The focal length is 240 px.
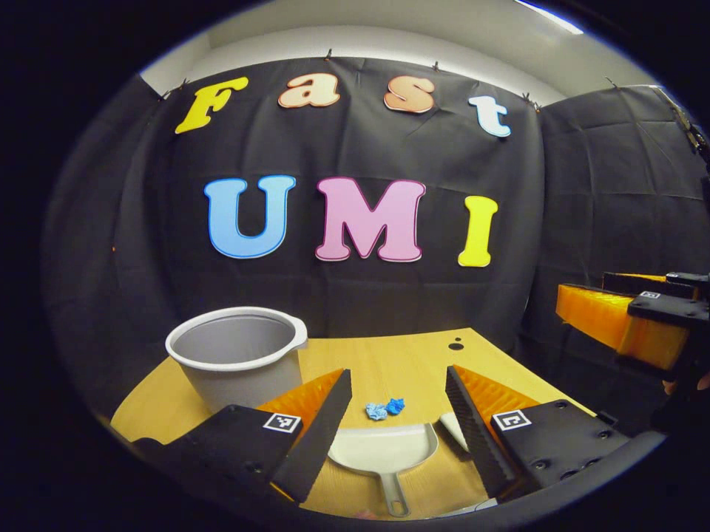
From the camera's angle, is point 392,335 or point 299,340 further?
point 392,335

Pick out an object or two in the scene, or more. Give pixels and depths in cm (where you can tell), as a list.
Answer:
- light wooden desktop [394, 362]: 55.4 cm
- pale grey plastic garbage bin [239, 355]
- white plastic dustpan [383, 451]

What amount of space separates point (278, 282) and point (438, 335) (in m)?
0.523

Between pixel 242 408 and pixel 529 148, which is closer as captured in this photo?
pixel 242 408

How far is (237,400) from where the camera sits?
0.705ft

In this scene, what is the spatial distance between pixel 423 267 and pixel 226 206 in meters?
0.616

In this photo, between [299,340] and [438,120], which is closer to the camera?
[299,340]

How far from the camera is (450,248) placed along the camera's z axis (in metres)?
0.670

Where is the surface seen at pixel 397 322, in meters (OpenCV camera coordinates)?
(0.129, 0.200, 0.707)

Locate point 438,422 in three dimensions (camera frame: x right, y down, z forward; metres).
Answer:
(0.136, 0.323, 0.319)

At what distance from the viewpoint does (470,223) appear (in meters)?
0.659

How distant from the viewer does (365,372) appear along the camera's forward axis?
1.696 feet

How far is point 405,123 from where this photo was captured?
1.932 ft

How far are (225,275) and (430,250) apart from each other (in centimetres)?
62.1

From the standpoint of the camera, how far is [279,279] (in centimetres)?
64.9

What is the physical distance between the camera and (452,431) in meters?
0.260

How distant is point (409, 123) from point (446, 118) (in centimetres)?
14.0

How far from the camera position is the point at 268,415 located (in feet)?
0.238
